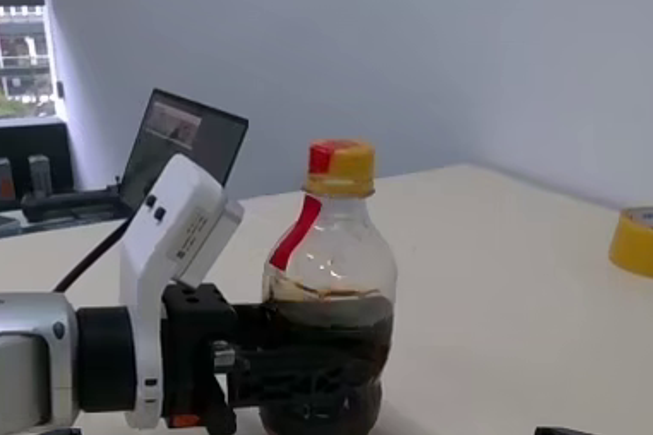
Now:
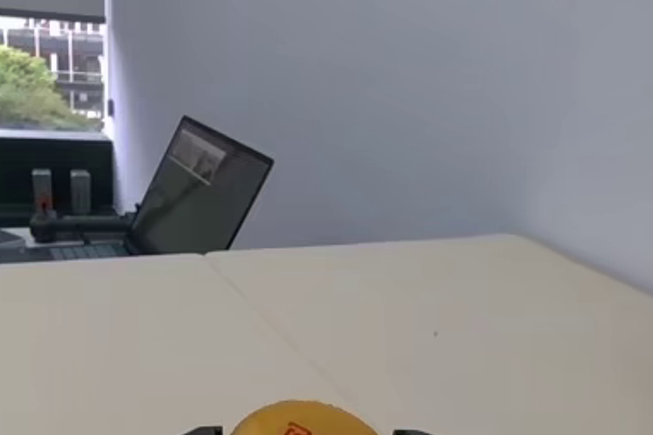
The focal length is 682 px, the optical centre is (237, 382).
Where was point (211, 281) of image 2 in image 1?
hidden
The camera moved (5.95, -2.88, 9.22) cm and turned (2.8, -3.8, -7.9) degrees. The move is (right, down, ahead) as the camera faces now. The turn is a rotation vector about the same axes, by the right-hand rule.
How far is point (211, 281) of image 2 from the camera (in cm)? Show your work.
Same point in image 1: hidden, so can't triangulate
Depth by eye ≈ 64.4 cm
